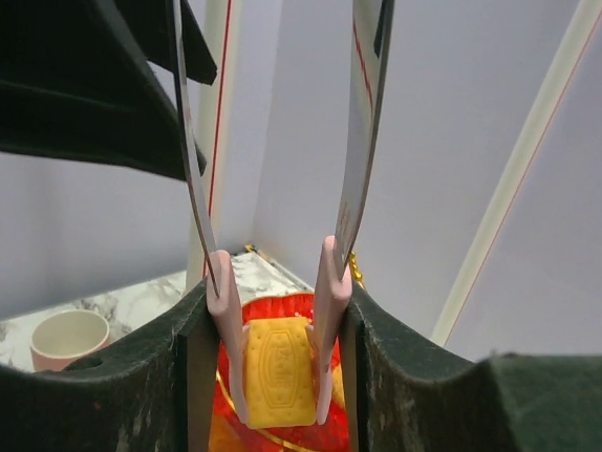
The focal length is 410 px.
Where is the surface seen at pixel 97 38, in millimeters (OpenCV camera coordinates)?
(-61, -56, 122)

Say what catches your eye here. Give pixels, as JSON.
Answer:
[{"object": "yellow rectangular biscuit", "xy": [278, 370]}]

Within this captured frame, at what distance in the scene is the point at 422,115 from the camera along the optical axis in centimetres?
60.2

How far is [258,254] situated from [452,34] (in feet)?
1.881

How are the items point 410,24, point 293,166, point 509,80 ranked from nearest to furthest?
point 509,80 < point 410,24 < point 293,166

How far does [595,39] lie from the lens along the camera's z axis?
438mm

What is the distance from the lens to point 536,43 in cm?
48.0

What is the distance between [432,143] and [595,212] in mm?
223

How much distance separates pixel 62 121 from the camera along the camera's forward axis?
0.451ft

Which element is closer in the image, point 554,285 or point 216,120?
point 216,120

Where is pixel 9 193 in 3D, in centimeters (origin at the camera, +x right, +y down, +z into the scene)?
(-41.1, -4.6, 57.5)

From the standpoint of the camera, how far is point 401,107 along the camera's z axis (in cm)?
62.6

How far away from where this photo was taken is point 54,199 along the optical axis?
2.033ft

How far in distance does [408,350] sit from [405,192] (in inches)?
23.07

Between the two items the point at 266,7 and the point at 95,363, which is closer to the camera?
the point at 95,363

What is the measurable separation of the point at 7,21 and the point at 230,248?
0.822 metres

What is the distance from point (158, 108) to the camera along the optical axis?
0.142 meters

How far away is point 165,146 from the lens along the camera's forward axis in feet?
0.500
